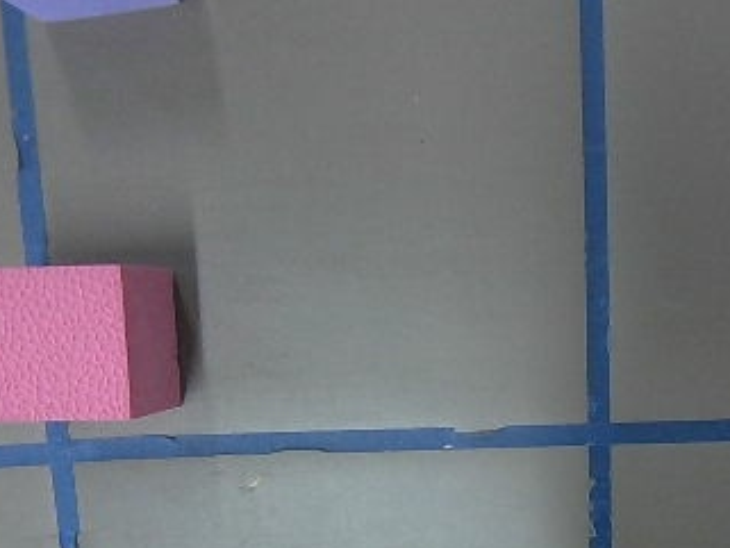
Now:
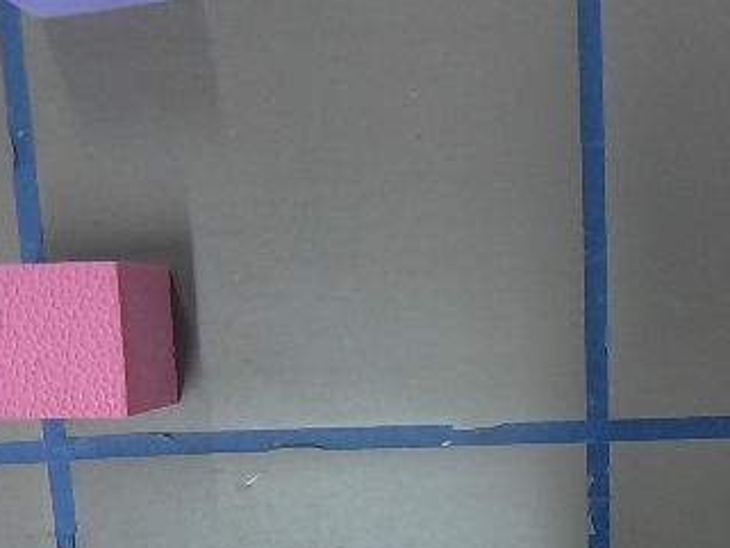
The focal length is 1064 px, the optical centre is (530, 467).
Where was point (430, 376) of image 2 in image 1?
[433, 379]
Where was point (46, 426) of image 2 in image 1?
[50, 428]
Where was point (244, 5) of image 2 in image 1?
[248, 10]
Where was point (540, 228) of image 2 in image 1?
[542, 232]
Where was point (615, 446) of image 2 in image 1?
[616, 449]
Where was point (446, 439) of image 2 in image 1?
[448, 442]
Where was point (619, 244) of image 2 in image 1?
[621, 248]
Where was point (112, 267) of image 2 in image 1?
[116, 270]
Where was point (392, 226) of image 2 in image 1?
[395, 229]
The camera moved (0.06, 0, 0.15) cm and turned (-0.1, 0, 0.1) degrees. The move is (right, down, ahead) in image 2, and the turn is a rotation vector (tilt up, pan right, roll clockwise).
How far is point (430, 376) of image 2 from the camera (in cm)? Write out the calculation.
Same point in image 1: (433, 379)
Lens distortion: small
With the camera's turn undone = (433, 379) rotated by (0.1, 0, -0.1) degrees = (433, 377)
Disparity in x = 433 - 430 = 3 px, too small to triangulate
Estimated depth ≈ 46.3 cm
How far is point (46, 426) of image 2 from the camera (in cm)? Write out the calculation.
Same point in image 1: (50, 428)
Lens distortion: small
With the camera's turn undone = (50, 428) rotated by (0.1, 0, -0.1) degrees = (50, 427)
Disparity in x = 50 - 46 = 4 px, too small to triangulate
Estimated depth ≈ 46.9 cm
